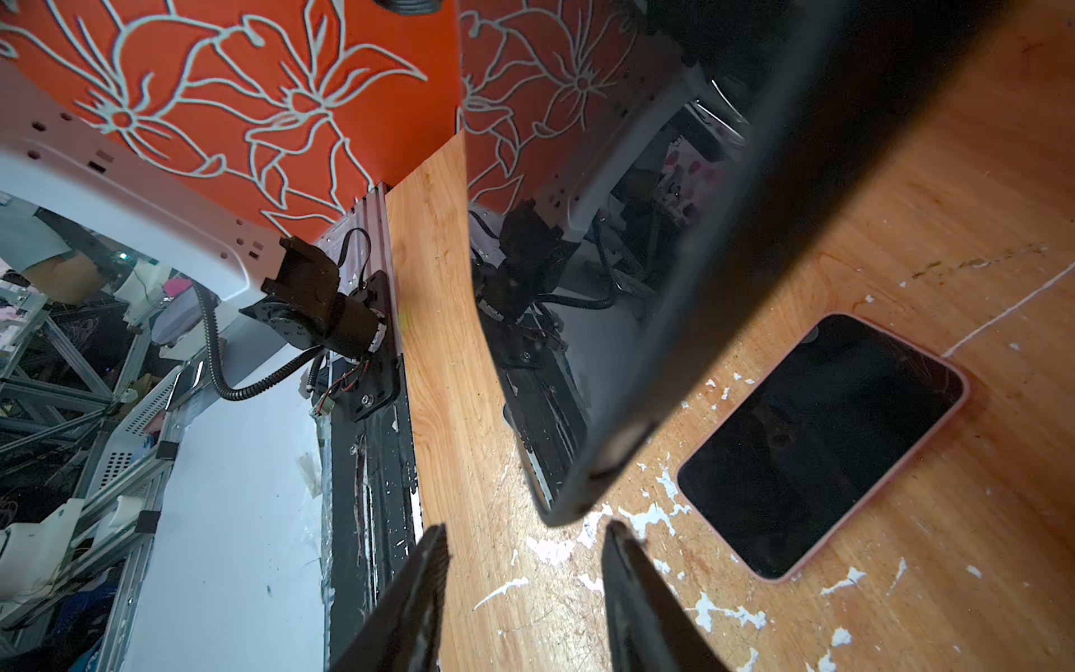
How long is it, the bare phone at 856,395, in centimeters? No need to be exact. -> About 15cm, I think.
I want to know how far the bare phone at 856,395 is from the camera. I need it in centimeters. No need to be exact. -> 22cm or so.
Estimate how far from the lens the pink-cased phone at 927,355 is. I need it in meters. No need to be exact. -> It's roughly 0.21m from the lens.
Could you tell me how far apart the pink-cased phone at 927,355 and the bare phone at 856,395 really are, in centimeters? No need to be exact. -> My estimate is 4cm.
